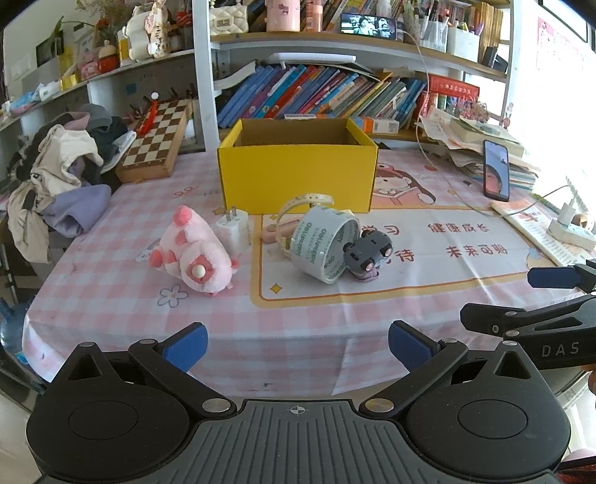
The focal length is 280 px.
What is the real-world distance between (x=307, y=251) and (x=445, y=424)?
247 mm

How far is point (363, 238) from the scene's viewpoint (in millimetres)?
324

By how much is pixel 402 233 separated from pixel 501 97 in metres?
0.772

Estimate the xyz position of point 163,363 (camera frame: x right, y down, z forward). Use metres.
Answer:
(-0.043, 0.034, 0.077)

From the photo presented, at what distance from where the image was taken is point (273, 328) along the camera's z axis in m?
0.280

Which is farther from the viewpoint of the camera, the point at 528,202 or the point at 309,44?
the point at 309,44

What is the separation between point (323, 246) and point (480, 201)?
0.459 meters

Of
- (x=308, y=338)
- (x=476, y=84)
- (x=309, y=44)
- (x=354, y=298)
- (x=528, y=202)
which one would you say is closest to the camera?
(x=308, y=338)

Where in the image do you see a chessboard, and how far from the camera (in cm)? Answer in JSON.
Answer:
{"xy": [157, 142], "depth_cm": 57.7}

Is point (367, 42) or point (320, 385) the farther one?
point (367, 42)

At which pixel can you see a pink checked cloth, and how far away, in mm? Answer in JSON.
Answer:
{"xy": [112, 268], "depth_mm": 345}

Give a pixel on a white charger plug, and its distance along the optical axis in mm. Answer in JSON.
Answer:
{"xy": [233, 229], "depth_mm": 339}

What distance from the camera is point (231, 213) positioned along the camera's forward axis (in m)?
0.357

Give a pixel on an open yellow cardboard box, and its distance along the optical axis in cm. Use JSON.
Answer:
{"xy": [298, 175], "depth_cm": 40.7}

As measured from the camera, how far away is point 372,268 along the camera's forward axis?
1.015ft

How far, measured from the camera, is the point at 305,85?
688 mm

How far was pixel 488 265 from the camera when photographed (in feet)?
1.161

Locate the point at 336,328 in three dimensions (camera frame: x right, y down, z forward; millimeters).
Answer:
(39, 74, 279)

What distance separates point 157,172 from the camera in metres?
0.563

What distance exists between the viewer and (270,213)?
1.466 feet

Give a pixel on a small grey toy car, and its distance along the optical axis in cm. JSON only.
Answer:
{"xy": [367, 251], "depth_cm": 31.4}

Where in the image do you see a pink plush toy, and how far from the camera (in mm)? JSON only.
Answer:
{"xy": [197, 253], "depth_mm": 280}

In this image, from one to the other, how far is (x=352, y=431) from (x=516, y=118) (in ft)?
3.510
